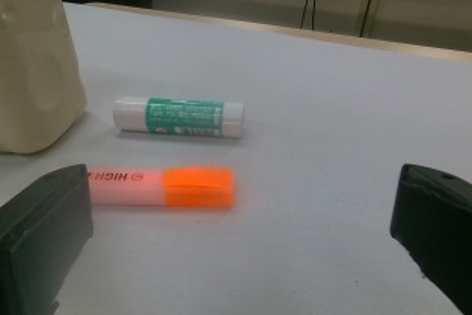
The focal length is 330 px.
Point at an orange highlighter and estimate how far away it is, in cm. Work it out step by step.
Pixel: (162, 186)
Opposite edges: (161, 171), (161, 205)
Size in pixels = 205 - 171 = 34 px
Physical size ~ 2.0 cm
Depth = focal length * physical size / size in pixels = 330 * 2.0 / 34 = 19.4 cm
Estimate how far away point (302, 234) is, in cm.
17.3
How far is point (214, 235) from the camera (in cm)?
17.4
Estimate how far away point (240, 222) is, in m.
0.18
